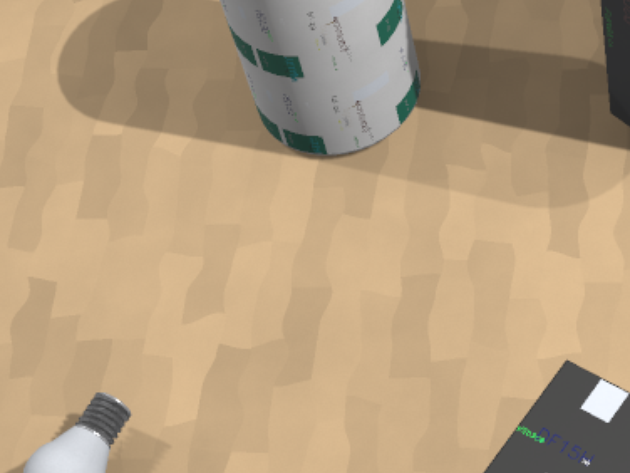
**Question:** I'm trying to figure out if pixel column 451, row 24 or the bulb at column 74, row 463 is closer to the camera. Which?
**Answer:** The bulb at column 74, row 463 is in front.

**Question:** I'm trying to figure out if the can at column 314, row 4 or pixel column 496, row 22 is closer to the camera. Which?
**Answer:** The can at column 314, row 4 is in front.

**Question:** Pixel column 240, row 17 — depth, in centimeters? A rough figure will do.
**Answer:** I'd estimate 70 cm.

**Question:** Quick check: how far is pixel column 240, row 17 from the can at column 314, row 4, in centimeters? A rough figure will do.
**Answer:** Roughly 4 cm in a straight line.

